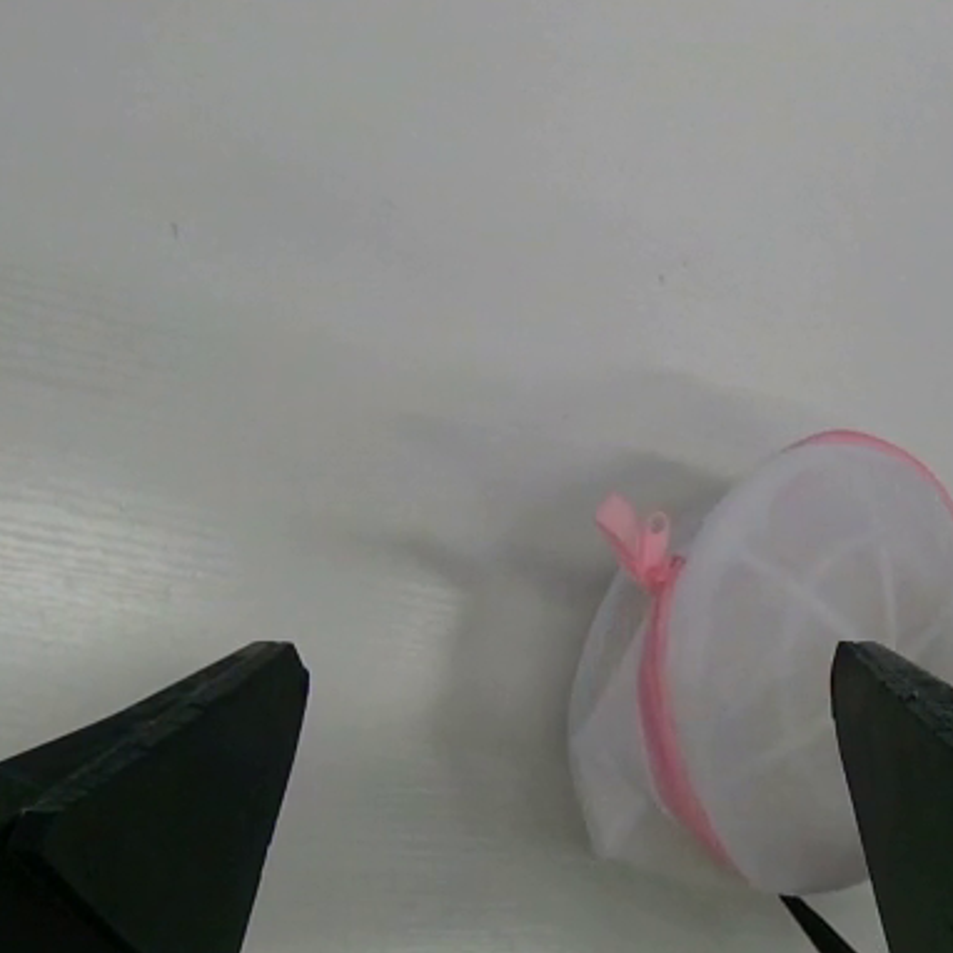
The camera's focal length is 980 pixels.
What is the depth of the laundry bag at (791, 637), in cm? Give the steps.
Physical span ≈ 13.8 cm
Edges: (754, 886), (822, 434)
Span in the image = √((822 - 754)² + (886 - 434)²) = 457 px
Distance = focal length × physical span / span in the image = 980 × 13.8 / 457 = 29.6 cm
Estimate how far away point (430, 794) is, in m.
0.34
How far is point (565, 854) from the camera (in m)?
0.36
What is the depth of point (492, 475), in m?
0.36
